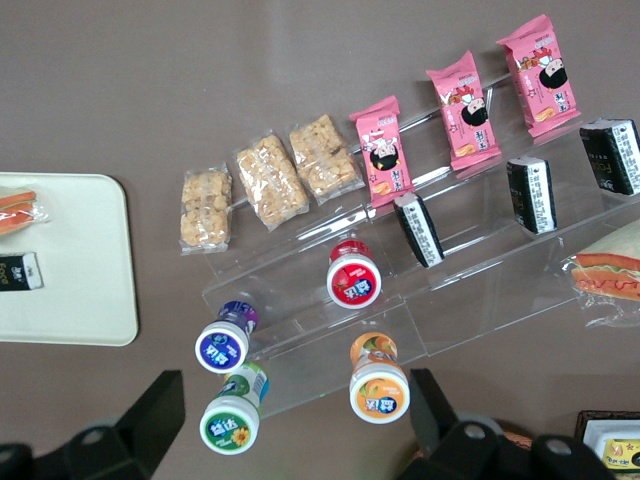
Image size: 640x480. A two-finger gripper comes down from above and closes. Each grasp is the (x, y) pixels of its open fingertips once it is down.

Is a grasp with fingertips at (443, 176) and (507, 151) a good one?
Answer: No

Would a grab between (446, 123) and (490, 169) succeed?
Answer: No

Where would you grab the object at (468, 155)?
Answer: [[430, 142], [501, 133]]

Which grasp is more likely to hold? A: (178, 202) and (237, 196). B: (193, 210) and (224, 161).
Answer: A

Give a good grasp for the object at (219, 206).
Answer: [[178, 211], [238, 208]]

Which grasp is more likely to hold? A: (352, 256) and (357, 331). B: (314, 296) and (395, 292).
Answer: B

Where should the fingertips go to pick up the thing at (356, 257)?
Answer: [[318, 277], [387, 272]]

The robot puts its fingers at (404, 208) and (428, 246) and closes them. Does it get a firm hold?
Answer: No

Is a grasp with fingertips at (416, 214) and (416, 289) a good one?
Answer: No

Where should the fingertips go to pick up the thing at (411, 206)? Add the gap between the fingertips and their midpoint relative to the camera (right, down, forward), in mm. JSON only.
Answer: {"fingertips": [[394, 237], [438, 217]], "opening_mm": 52, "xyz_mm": [102, -14, 429]}

